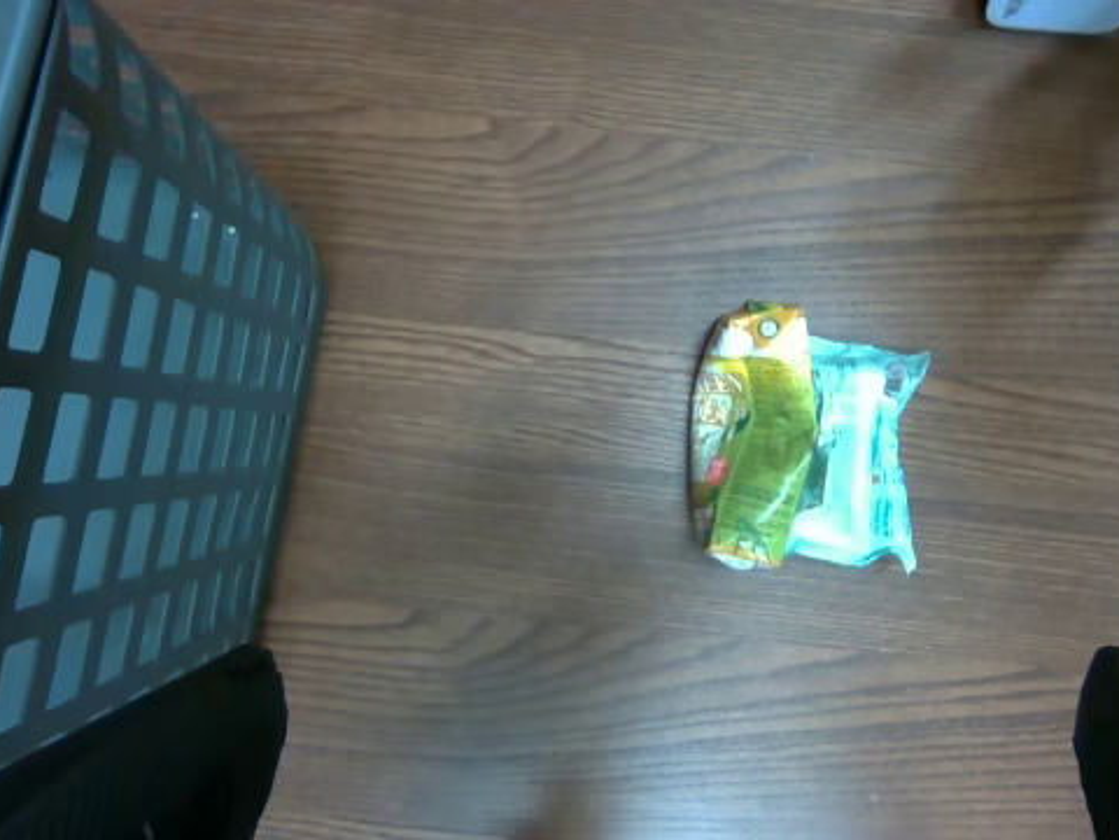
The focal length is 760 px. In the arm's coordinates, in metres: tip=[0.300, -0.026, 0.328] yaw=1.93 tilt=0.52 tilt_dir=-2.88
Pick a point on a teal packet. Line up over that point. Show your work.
Teal packet: at (854, 523)
Where the gripper would land: (632, 518)
Offset right in the image ≈ 0.116 m
Offset up in the image ≈ 0.000 m
Image right, in the arm's axes = (cos(yaw), sin(yaw)) = (cos(1.93), sin(1.93)) = (-0.352, 0.936)
Image up, in the arm's axes = (-sin(yaw), cos(yaw)) = (-0.936, -0.352)
Move = offset right × image right + offset up × image up = 0.116 × (-0.352, 0.936) + 0.000 × (-0.936, -0.352) = (-0.041, 0.109) m
Goal = tip + move = (0.300, -0.026) + (-0.041, 0.109) = (0.259, 0.083) m
Length of the move = √((-0.041)² + 0.109²) = 0.116 m
Lined up before the move (within 0.02 m)? 0.116 ≥ 0.02, so no
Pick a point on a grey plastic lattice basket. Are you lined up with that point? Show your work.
Grey plastic lattice basket: at (122, 292)
Where the gripper would land: (632, 518)
Offset right in the image ≈ -0.160 m
Offset up in the image ≈ 0.080 m
Image right, in the arm's axes = (cos(yaw), sin(yaw)) = (cos(1.93), sin(1.93)) = (-0.352, 0.936)
Image up, in the arm's axes = (-sin(yaw), cos(yaw)) = (-0.936, -0.352)
Move = offset right × image right + offset up × image up = -0.160 × (-0.352, 0.936) + 0.080 × (-0.936, -0.352) = (-0.019, -0.178) m
Goal = tip + move = (0.300, -0.026) + (-0.019, -0.178) = (0.281, -0.204) m
Length of the move = √((-0.019)² + (-0.178)²) = 0.179 m
Lined up (within 0.02 m)? 0.179 ≥ 0.02, so no
